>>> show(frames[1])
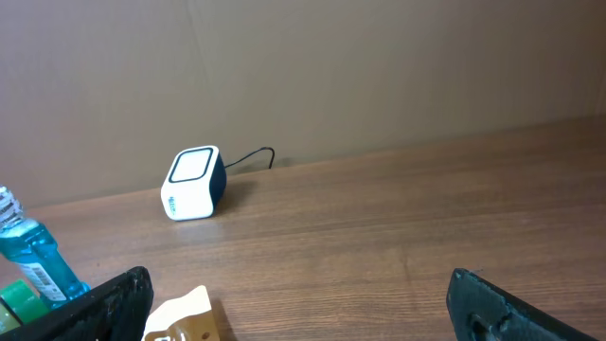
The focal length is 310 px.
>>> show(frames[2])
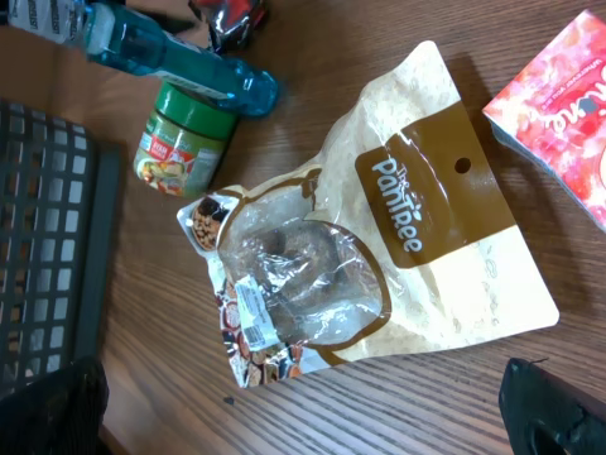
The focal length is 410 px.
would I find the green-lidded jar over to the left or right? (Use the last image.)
Left.
